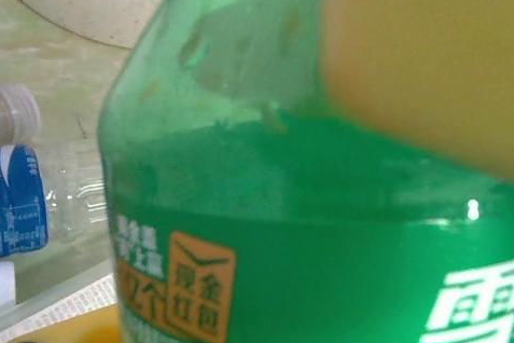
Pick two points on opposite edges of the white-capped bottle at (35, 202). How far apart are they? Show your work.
True span ≈ 5.8 cm
Edges: (31, 148), (39, 248)
Span in pixels = sqrt((39 - 31)^2 + (248 - 148)^2) = 100 px
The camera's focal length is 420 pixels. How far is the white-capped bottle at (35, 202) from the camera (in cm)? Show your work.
Distance from the camera = focal length * true span / span in pixels = 420 * 5.8 / 100 = 24.4 cm
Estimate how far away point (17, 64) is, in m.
0.34
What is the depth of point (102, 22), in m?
0.37
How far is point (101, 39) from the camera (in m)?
0.39
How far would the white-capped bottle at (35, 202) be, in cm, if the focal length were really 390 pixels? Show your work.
Distance from the camera = focal length * true span / span in pixels = 390 * 5.8 / 100 = 22.6 cm
